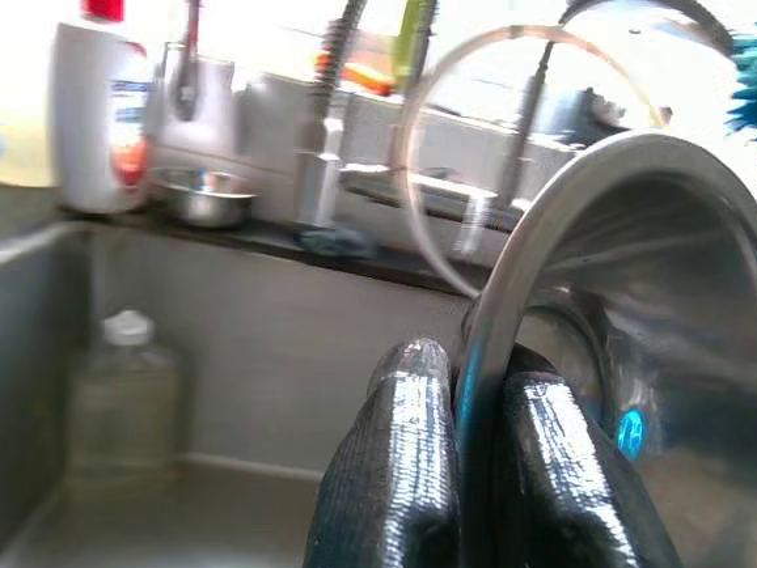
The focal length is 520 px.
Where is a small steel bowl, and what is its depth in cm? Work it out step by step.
Location: (204, 199)
Opposite edges: (154, 191), (251, 205)
Span in pixels = √((251 - 154)² + (205 - 191)²) = 98 px
True span ≈ 7.8 cm
Depth = focal length × true span / span in pixels = 520 × 7.8 / 98 = 41.4 cm
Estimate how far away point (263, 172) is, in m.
0.474
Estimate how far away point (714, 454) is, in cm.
15.7
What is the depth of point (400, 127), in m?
0.422
